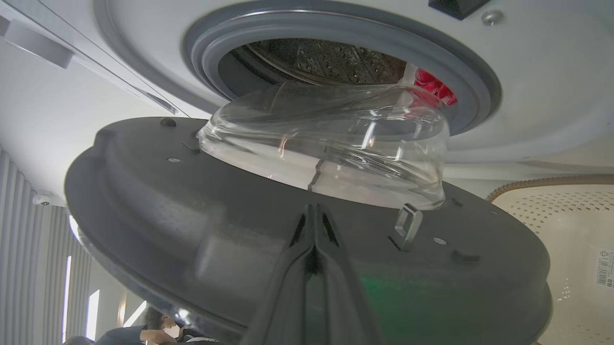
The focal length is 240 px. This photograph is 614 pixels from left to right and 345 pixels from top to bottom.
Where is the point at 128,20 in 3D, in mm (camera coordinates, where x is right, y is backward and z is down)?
(-157, -200, -136)

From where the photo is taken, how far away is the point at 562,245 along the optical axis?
367mm

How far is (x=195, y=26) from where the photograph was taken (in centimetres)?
19.0

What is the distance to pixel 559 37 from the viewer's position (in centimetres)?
12.0

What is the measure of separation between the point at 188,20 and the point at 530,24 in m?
0.23

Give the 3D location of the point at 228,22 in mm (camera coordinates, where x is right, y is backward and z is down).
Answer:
(-58, -173, -114)

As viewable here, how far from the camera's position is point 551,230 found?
0.37 m

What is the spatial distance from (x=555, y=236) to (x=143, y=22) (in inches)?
24.80

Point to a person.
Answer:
(158, 326)

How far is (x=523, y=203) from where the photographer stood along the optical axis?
0.37 metres

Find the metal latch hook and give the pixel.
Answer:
(407, 221)

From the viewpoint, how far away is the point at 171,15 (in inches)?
7.19

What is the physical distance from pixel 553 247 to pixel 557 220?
48 millimetres

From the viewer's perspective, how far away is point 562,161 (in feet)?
0.91

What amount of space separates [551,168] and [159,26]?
49.9 centimetres

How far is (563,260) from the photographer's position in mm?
365
